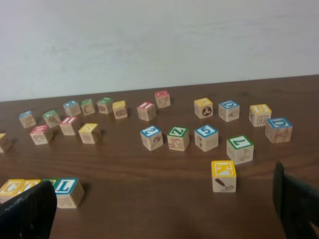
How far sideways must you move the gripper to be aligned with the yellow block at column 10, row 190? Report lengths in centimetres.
left 22.1 centimetres
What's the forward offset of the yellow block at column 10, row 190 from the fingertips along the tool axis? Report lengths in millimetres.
approximately 170 millimetres
